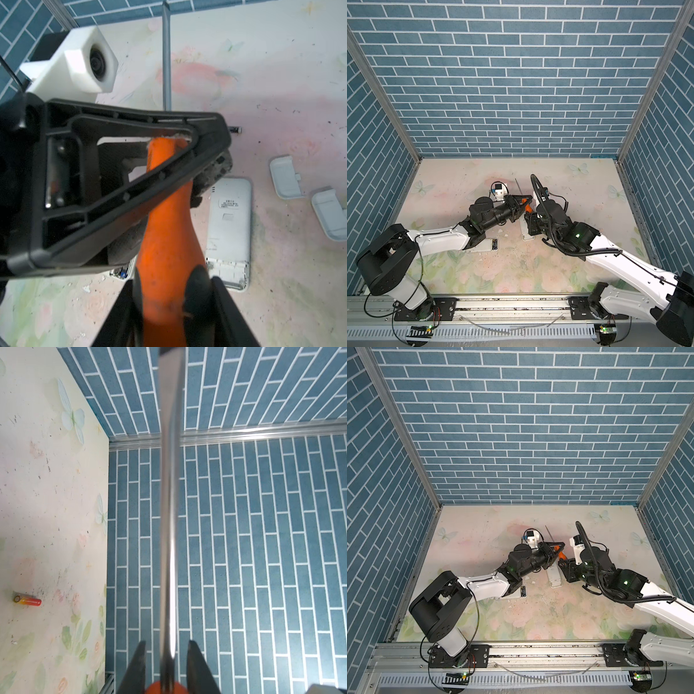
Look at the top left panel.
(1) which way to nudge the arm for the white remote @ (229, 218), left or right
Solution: right
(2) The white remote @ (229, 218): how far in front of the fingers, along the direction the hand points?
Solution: 6.3 in
